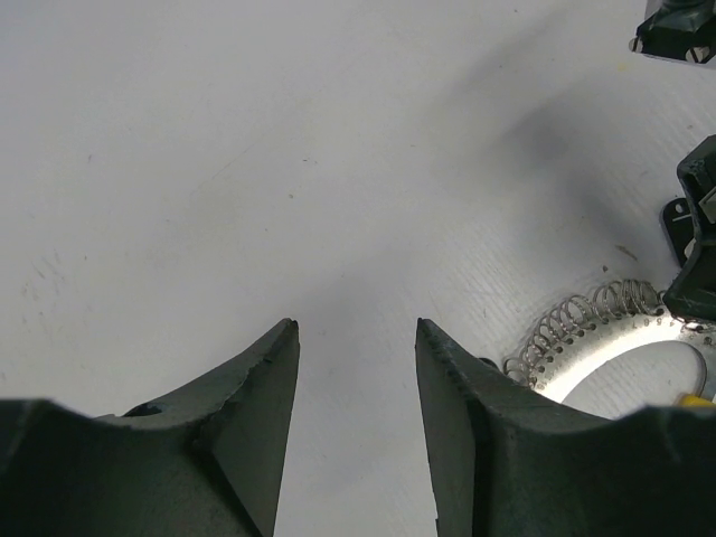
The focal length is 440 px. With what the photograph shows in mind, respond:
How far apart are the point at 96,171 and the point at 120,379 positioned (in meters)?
0.161

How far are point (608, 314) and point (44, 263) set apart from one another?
1.343 feet

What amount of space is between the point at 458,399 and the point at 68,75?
0.404 m

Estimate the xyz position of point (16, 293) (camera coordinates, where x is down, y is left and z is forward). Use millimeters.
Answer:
(16, 271, 344)

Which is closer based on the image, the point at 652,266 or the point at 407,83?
the point at 652,266

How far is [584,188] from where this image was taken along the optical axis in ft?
0.907

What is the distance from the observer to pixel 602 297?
0.892 feet

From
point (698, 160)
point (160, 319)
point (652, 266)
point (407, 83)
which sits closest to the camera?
point (698, 160)

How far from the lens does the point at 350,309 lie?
0.979 feet

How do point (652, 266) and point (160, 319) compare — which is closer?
point (652, 266)

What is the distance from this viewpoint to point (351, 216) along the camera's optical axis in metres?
0.301

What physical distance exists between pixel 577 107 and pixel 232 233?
0.247 metres

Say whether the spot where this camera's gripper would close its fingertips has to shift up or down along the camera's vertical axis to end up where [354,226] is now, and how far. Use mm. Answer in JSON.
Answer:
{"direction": "up", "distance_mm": 50}

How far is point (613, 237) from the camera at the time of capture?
0.272 metres

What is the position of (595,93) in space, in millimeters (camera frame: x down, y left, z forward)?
(-115, -152, 277)

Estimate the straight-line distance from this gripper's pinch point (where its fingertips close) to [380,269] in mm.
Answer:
149

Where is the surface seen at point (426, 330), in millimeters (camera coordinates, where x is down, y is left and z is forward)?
(18, -21, 137)

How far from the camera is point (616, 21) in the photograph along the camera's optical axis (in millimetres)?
277

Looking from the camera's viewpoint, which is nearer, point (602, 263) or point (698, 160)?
point (698, 160)

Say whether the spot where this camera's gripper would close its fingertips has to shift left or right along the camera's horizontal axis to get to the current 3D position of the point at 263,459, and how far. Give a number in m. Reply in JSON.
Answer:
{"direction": "left", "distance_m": 0.021}

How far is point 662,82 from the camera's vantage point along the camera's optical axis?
271mm

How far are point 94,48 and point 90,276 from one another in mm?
180

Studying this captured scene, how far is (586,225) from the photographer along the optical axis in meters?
0.275

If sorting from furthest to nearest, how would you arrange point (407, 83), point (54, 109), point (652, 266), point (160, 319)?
point (54, 109) > point (160, 319) > point (407, 83) > point (652, 266)

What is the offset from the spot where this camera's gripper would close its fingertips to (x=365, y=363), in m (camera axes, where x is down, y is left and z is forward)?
(0.043, -0.004, 0.146)

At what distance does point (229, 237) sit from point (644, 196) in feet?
0.903

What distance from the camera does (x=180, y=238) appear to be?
32.2 centimetres
